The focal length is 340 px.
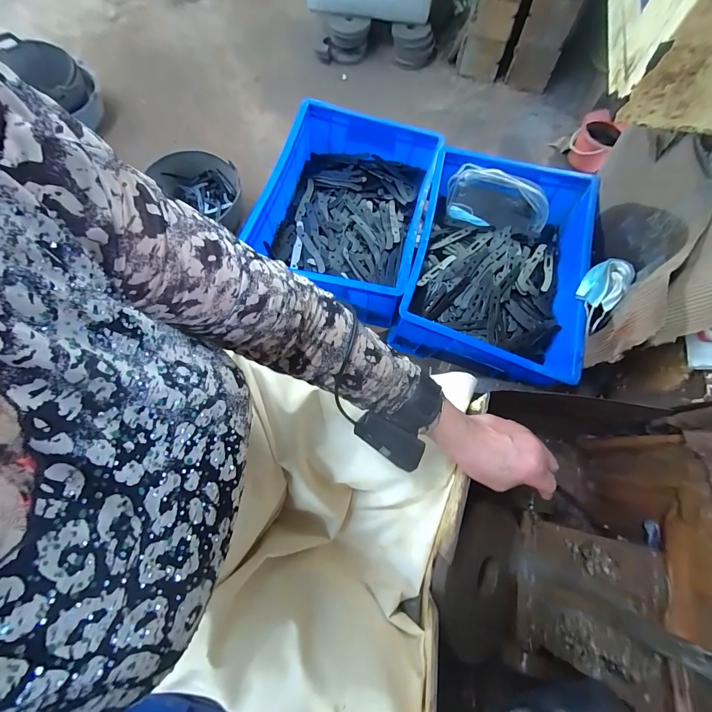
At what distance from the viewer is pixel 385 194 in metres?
0.742

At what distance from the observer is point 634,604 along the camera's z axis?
14.70 inches

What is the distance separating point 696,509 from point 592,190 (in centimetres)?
56.6

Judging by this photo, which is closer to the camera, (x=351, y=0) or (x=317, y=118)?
(x=317, y=118)

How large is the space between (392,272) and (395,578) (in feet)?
1.671

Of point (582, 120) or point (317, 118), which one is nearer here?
point (317, 118)

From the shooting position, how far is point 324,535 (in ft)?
1.551

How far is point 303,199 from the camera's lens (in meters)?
0.719

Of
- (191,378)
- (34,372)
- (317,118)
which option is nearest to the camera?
(34,372)

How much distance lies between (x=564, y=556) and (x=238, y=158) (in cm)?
214.9

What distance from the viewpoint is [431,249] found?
0.693 m

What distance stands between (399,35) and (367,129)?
1.535 m

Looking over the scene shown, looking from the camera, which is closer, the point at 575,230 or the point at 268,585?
the point at 268,585

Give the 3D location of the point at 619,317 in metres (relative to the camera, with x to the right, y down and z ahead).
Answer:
(0.359, -0.052, 0.467)

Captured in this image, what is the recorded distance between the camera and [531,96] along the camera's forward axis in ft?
5.940

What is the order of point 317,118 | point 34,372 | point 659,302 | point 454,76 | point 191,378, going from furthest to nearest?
point 454,76
point 317,118
point 659,302
point 191,378
point 34,372

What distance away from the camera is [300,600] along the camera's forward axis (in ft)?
1.359

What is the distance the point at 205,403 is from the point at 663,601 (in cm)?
49.2

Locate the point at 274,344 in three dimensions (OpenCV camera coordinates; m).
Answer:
(-0.072, -0.010, 0.302)

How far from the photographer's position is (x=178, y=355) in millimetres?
221

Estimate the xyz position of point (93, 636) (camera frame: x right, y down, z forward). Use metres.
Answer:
(-0.127, 0.136, 0.166)

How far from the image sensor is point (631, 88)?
0.314m

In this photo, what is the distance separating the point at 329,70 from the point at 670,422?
2.218m
